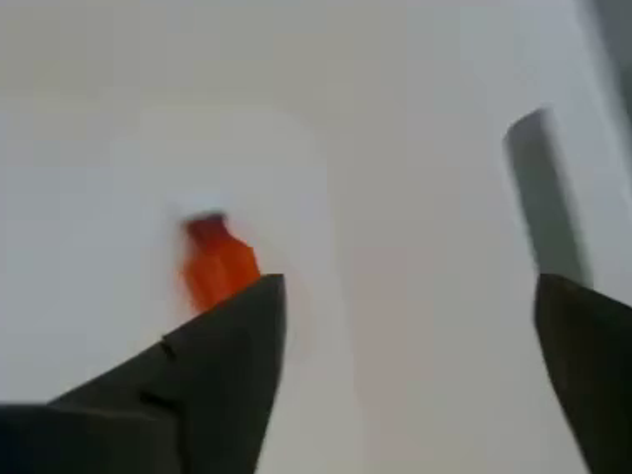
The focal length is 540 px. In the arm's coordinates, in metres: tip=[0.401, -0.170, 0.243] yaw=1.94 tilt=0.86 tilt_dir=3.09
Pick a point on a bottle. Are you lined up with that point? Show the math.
Bottle: at (222, 272)
Going straight down, the gripper lands at: (194, 384)
Error right in the image ≈ 0.009 m
Error up in the image ≈ 0.066 m
Image right, in the arm's axes = (cos(yaw), sin(yaw)) = (cos(1.94), sin(1.94)) = (-0.361, 0.933)
Image up, in the arm's axes = (-sin(yaw), cos(yaw)) = (-0.933, -0.361)
Move = error right × image right + error up × image up = 0.009 × (-0.361, 0.933) + 0.066 × (-0.933, -0.361) = (-0.065, -0.015) m
Goal = tip + move = (0.401, -0.170) + (-0.065, -0.015) = (0.336, -0.185) m
Length of the move = √((-0.065)² + (-0.015)²) = 0.067 m
Lined up (within 0.02 m)? 0.067 ≥ 0.02, so no
